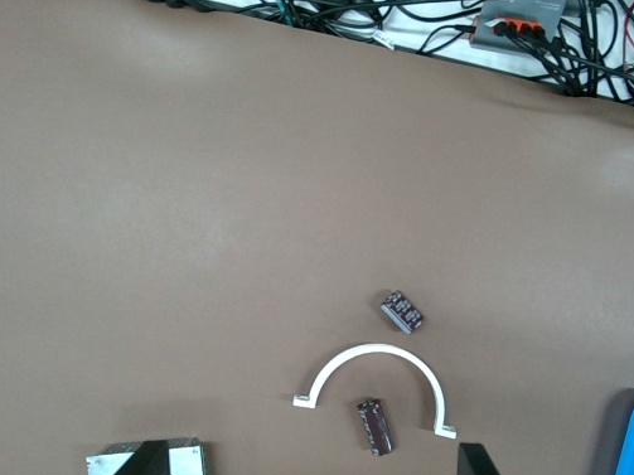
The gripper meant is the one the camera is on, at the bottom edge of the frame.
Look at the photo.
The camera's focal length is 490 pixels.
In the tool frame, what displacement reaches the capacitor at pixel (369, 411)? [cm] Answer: right: 4.0, then down: 12.3, then forward: 40.4
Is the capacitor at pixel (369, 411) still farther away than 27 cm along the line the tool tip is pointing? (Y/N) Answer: Y
